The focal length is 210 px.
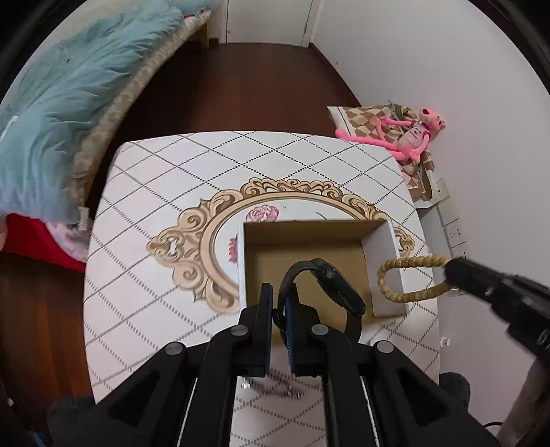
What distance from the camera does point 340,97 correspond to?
1222mm

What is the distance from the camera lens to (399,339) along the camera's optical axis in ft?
0.809

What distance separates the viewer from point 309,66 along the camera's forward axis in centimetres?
137.1

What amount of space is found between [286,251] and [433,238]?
0.741 m

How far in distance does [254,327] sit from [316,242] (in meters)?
0.208

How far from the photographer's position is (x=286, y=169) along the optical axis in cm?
32.5

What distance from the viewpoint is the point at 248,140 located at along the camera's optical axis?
1.108 ft

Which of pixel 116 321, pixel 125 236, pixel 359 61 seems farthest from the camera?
pixel 359 61

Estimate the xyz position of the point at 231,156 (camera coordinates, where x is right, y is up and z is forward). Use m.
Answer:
(-0.072, 0.123, 0.321)

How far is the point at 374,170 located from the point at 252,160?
22.4 centimetres

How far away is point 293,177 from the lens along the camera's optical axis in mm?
321

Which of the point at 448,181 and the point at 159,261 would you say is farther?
the point at 448,181

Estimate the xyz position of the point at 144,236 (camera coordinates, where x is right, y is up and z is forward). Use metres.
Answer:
(-0.183, -0.004, 0.254)

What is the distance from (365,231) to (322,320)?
0.420 feet

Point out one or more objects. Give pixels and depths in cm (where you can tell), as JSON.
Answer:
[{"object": "open cardboard box", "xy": [309, 247], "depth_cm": 27.8}, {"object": "patterned table", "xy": [165, 193], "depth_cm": 28.2}, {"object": "black smartwatch", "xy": [338, 285], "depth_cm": 11.5}, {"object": "pink plush toy", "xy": [412, 134], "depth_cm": 61.9}, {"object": "bracelet", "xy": [405, 275]}, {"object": "blue blanket", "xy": [62, 103]}]

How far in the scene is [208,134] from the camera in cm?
33.3

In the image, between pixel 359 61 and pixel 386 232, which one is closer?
pixel 386 232

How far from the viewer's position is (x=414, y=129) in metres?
0.611
